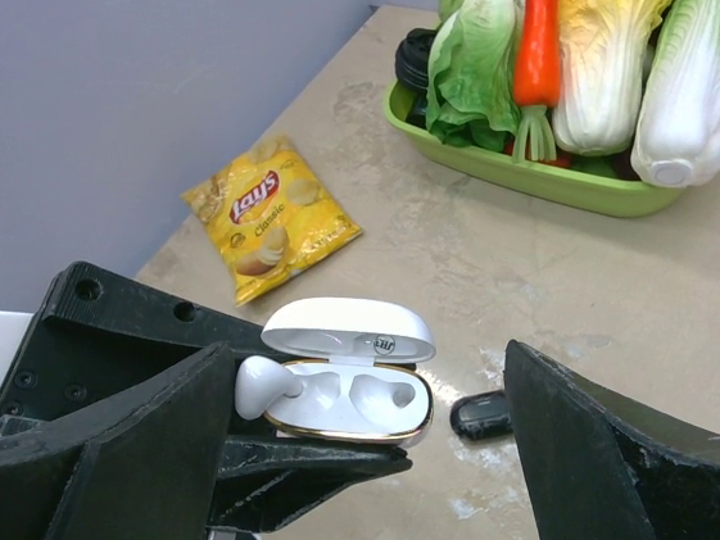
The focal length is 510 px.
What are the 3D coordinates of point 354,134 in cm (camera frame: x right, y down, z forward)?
(-0.7, -18.8, 70.8)

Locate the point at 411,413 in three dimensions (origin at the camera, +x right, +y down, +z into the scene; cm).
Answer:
(1.5, 4.3, 14.8)

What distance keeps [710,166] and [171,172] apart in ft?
2.149

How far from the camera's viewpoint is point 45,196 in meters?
0.637

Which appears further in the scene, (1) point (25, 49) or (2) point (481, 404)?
(1) point (25, 49)

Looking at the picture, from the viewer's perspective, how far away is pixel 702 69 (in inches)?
14.65

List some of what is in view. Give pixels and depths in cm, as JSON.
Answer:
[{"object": "open charging case", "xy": [347, 409], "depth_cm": 15.1}, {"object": "white earbud", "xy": [261, 385], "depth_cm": 14.7}]

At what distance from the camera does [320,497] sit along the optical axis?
0.175 metres

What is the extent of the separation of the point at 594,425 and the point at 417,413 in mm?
68

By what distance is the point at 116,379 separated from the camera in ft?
0.570

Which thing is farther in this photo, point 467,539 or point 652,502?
point 467,539

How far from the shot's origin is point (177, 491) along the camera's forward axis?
102 millimetres

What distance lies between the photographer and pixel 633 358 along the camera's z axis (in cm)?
42.4

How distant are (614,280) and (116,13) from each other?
2.081 feet

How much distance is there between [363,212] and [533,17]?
27.9cm

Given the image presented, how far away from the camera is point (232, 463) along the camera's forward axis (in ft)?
0.496

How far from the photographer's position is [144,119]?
688 millimetres

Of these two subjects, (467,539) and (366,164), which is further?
(366,164)
